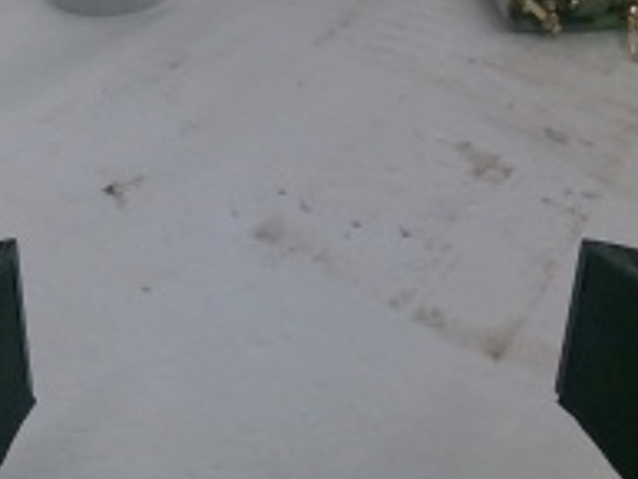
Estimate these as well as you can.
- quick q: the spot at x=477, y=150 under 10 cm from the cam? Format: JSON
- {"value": false}
